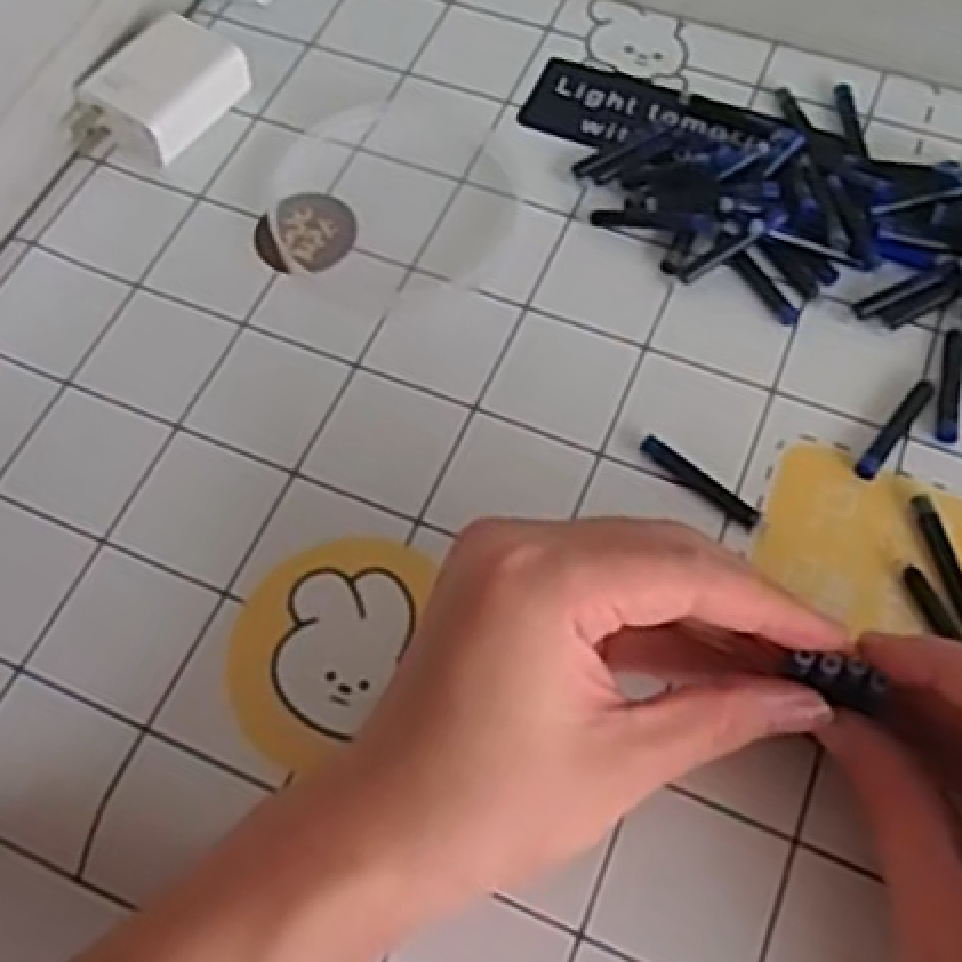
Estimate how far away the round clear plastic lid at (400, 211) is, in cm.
52.9
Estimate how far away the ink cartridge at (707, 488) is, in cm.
44.6
